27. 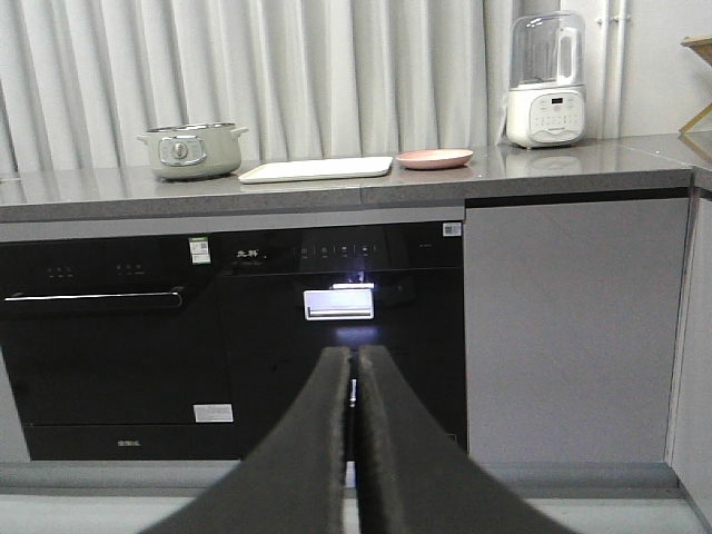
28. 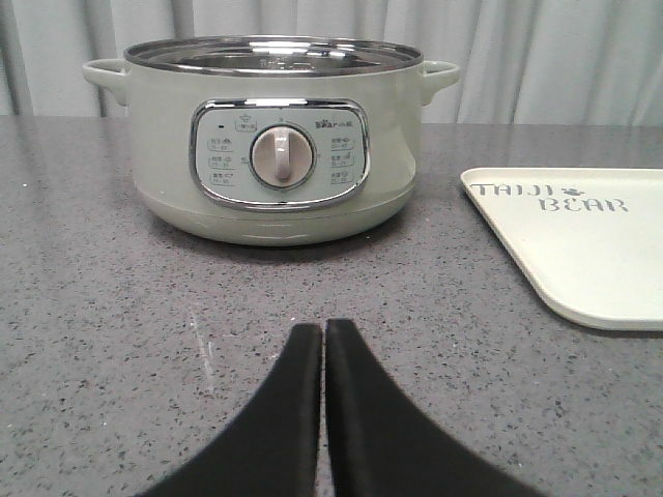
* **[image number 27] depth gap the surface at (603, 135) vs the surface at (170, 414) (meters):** 0.3
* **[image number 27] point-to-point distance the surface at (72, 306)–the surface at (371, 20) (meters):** 1.2
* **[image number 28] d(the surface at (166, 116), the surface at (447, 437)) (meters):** 0.3
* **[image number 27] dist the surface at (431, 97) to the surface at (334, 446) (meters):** 1.8
